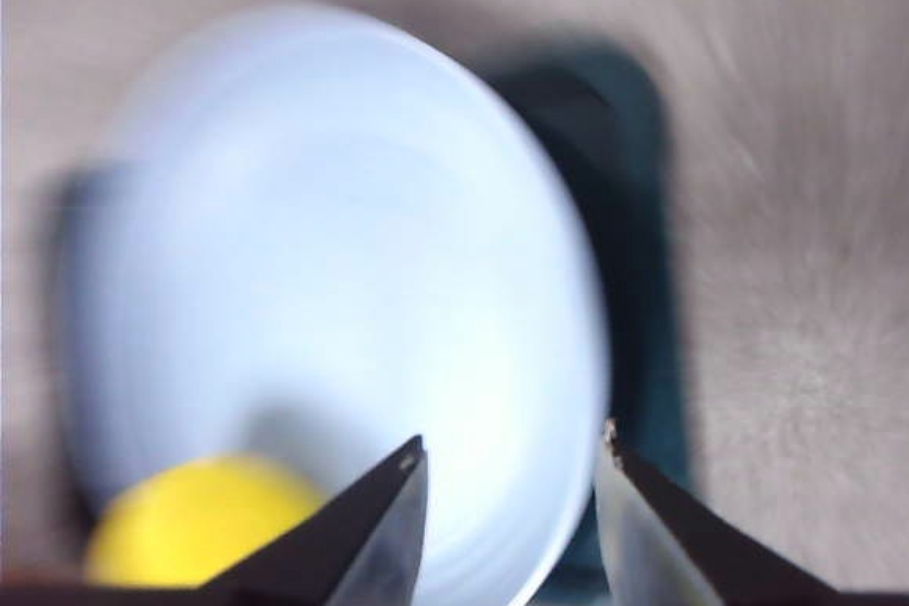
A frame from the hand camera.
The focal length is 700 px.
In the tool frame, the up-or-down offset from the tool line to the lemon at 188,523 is five centimetres down.
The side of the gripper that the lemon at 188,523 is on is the left.
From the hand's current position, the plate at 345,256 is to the left.
